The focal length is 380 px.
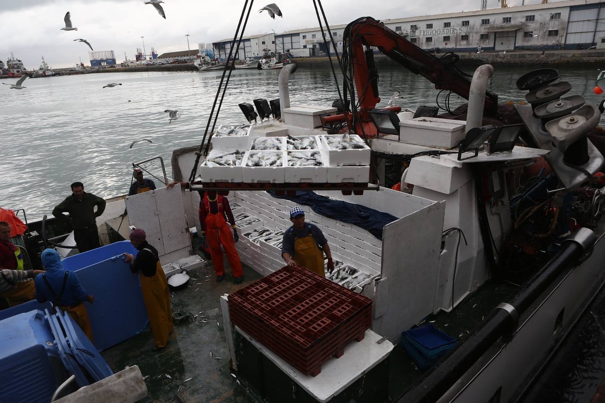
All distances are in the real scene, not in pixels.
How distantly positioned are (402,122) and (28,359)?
680 centimetres

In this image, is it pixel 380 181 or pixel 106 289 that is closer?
pixel 106 289

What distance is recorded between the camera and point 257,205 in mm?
8500

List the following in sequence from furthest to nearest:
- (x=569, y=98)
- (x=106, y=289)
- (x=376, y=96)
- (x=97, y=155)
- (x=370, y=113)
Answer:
(x=97, y=155) > (x=376, y=96) > (x=370, y=113) > (x=569, y=98) > (x=106, y=289)

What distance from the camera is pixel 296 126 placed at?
1023 cm

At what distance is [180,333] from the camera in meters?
5.58

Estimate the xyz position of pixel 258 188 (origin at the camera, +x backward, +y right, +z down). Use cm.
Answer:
(-354, -41, -12)

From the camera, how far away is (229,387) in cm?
454

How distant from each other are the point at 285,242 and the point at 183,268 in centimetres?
305

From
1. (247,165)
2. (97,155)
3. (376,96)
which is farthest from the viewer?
(97,155)

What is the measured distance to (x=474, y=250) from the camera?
241 inches

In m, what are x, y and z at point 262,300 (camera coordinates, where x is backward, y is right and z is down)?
(-3.90, -0.41, 1.00)

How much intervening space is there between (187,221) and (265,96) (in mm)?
33350

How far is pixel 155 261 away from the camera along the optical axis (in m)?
4.92

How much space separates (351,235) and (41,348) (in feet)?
14.5

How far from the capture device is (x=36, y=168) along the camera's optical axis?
2183cm

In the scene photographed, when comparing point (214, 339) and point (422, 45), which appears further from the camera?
point (422, 45)

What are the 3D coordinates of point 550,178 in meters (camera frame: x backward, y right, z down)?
(-6.50, 4.19, -0.39)

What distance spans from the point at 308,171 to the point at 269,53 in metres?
78.3

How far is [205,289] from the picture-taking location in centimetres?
670

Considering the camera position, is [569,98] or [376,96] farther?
[376,96]

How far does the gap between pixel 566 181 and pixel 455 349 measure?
420 centimetres

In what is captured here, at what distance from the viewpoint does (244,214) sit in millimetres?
8836
